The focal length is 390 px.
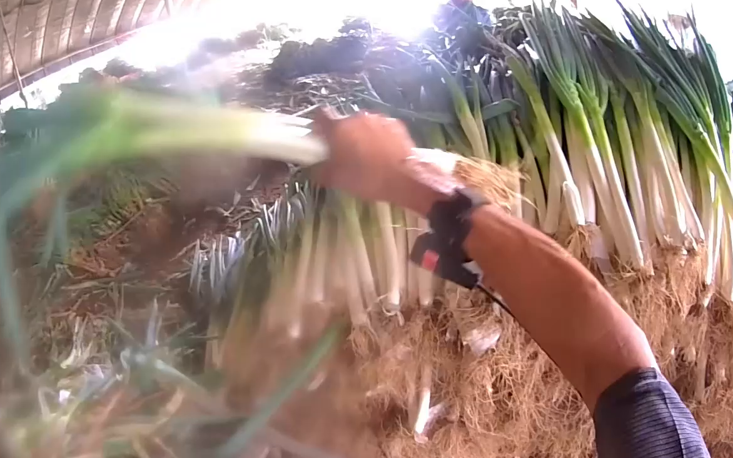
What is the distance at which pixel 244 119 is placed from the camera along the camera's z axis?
1.234 ft

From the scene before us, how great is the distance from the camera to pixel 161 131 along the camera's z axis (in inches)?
13.84

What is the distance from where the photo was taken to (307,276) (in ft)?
2.821

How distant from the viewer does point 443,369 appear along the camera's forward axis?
0.643 meters

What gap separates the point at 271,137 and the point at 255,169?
63.11 inches

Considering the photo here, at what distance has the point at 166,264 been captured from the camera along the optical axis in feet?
4.645

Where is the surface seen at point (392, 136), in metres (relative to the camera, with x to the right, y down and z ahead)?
(0.026, -0.088, 0.363)

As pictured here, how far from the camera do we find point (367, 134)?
0.353 meters

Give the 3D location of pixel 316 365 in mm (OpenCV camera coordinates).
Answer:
(-95, 267, 717)

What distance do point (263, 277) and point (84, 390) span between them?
23.40 inches

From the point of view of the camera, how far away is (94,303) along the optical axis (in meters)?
1.247

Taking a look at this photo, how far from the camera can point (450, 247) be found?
1.080ft

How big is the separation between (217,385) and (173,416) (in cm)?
28.5

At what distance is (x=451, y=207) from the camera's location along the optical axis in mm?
312

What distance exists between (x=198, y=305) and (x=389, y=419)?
0.824m

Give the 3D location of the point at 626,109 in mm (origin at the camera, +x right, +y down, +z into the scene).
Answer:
(561, -262, 653)
